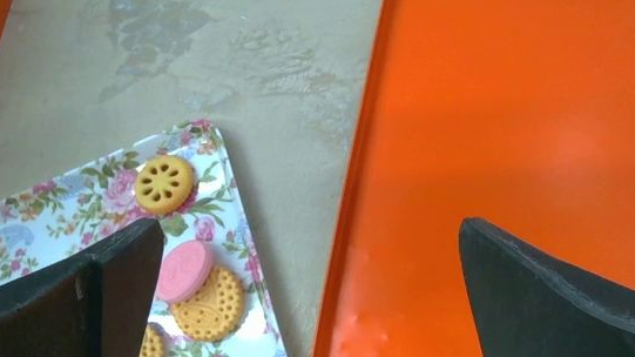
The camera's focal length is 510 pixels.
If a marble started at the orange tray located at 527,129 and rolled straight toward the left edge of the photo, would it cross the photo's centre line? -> yes
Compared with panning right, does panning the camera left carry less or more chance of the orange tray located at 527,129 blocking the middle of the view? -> less
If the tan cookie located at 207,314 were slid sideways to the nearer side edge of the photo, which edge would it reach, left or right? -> left
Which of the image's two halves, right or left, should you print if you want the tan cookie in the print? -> left
